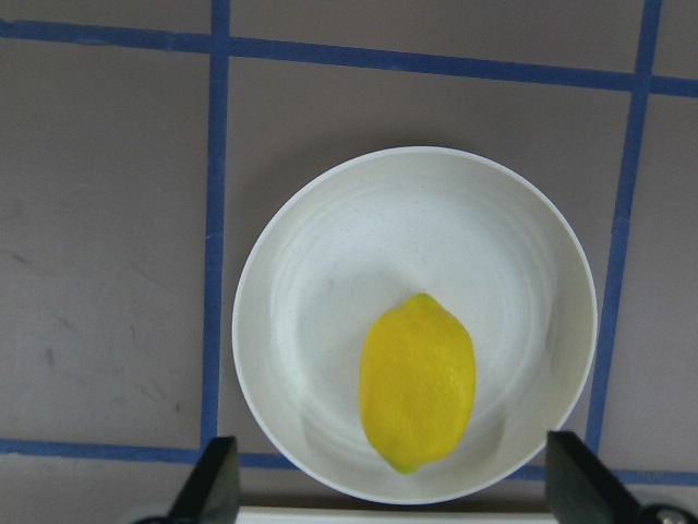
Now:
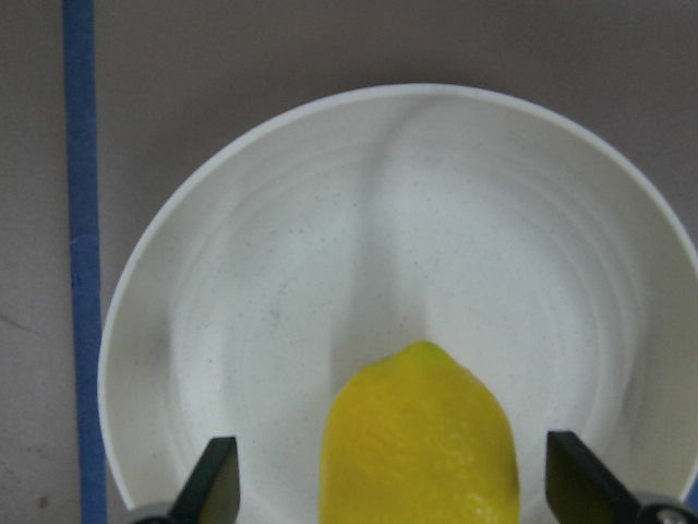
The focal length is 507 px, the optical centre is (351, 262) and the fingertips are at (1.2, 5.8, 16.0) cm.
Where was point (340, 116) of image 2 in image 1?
[374, 164]
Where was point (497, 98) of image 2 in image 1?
[464, 154]
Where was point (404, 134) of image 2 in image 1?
[409, 173]
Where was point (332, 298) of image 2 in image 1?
[365, 271]
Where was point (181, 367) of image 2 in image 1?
[273, 315]
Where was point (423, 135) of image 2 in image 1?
[421, 174]
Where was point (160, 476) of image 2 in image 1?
[261, 382]
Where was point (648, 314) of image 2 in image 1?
[558, 281]
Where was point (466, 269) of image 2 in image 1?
[447, 253]
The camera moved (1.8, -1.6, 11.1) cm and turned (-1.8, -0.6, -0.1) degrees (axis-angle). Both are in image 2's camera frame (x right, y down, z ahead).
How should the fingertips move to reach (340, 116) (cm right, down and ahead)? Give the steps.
Same point in image 1: (374, 164)
Lens distortion: small
With the camera's turn undone = (374, 164) rotated by (1.8, 0.6, 0.1) degrees = (380, 147)
Shift in x = 380 - 340 = 40 px
Pixels from centre = 380 - 351 = 29 px
Depth = (focal length * move right - pixels from centre * move ahead) / shift = (507 * 1.8 - 29 * 11.1) / 40 = (912.6 - 321.9) / 40 = 590.7 / 40 = 14.8 cm
Right of the camera = (x - centre x) * depth / focal length = (340 - 351) * 14.8 / 507 = -0.3 cm
Down from the camera = (y - centre y) * depth / focal length = (116 - 262) * 14.8 / 507 = -4.3 cm
Offset = (right, down, depth) - fingertips = (-0.3, -4.3, 14.8) - (1.2, 5.8, 16.0) = (-1.5, -10.1, -1.2) cm
Between the fingers? no
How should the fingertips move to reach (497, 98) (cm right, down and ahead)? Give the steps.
Same point in image 1: (464, 154)
Lens distortion: small
With the camera's turn undone = (464, 154) rotated by (1.8, 0.6, 0.1) degrees = (471, 137)
Shift in y = 137 - 98 = 39 px
Pixels from centre = 137 - 262 = -125 px
Depth = (focal length * move down - pixels from centre * move ahead) / shift = (507 * (-1.6) - (-125) * 11.1) / 39 = (-811.2 - (-1387.5)) / 39 = 576.3 / 39 = 14.8 cm
Right of the camera = (x - centre x) * depth / focal length = (497 - 351) * 14.8 / 507 = 4.3 cm
Down from the camera = (y - centre y) * depth / focal length = (98 - 262) * 14.8 / 507 = -4.8 cm
Offset = (right, down, depth) - fingertips = (4.3, -4.8, 14.8) - (1.2, 5.8, 16.0) = (3.1, -10.6, -1.2) cm
Between the fingers? no
